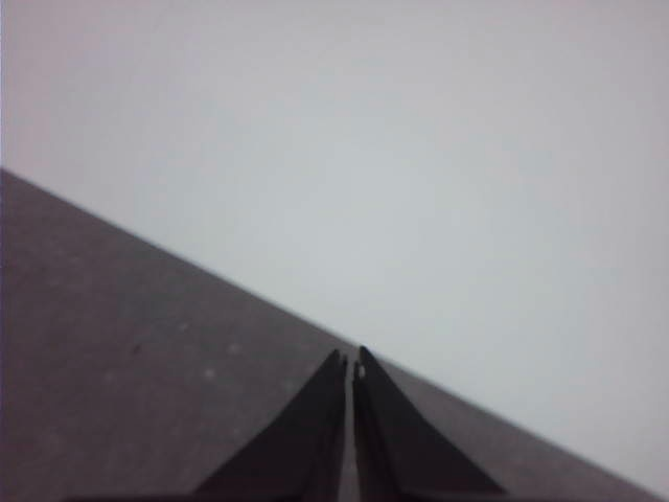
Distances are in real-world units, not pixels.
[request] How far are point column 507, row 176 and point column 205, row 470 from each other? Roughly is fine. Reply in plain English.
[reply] The Euclidean distance from point column 507, row 176 to point column 205, row 470 measures 595 millimeters.
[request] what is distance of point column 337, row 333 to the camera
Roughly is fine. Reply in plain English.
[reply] The distance between the lens and point column 337, row 333 is 808 millimeters.
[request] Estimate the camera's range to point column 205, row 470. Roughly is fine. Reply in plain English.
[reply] The distance from the camera to point column 205, row 470 is 389 millimeters.
